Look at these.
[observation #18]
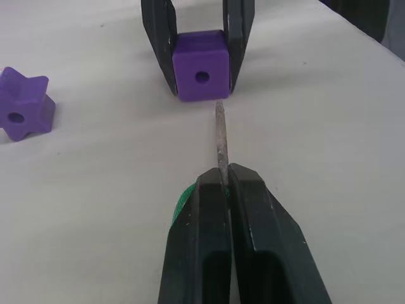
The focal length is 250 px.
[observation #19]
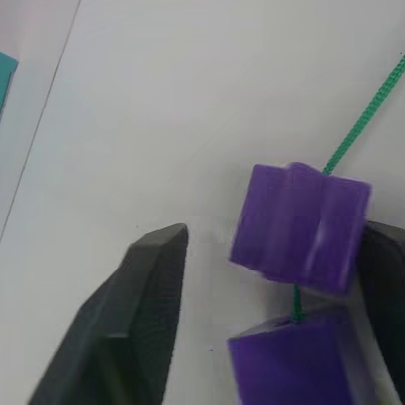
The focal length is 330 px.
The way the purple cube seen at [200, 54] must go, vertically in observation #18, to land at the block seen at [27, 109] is down.
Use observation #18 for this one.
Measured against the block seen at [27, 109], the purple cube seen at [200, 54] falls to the right in the image.
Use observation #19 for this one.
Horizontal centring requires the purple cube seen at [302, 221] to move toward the left.
